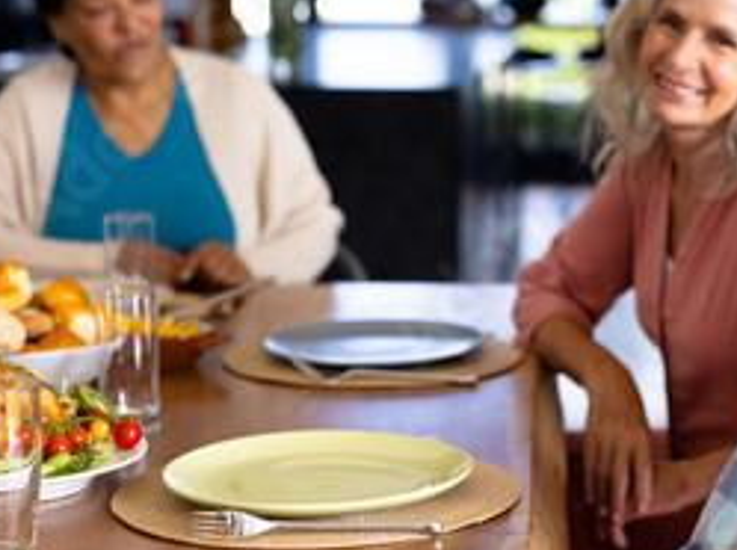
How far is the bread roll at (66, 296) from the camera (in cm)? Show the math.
Edge pixels: (35, 299), (88, 295)
Physical size ≈ 5.3 cm
Size in the image = √((88 − 35)² + (299 − 295)²) = 53 px
Focal length ≈ 1630 px
Distance from the camera = focal length × physical size ÷ size in the image = 1630 × 5.3 ÷ 53 = 163.0 cm
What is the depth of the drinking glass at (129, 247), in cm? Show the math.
Edge pixels: (129, 210), (129, 282)
Physical size ≈ 9.0 cm
Size in the image = 282 − 210 = 72 px
Distance from the camera = focal length × physical size ÷ size in the image = 1630 × 9.0 ÷ 72 = 203.8 cm
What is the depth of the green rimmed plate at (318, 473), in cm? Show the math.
Edge pixels: (162, 473), (471, 473)
Physical size ≈ 25.9 cm
Size in the image = 471 − 162 = 309 px
Distance from the camera = focal length × physical size ÷ size in the image = 1630 × 25.9 ÷ 309 = 136.6 cm
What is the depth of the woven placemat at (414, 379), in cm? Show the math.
Edge pixels: (223, 366), (521, 364)
Physical size ≈ 33.7 cm
Size in the image = √((521 − 223)² + (366 − 364)²) = 298 px
Distance from the camera = focal length × physical size ÷ size in the image = 1630 × 33.7 ÷ 298 = 184.3 cm
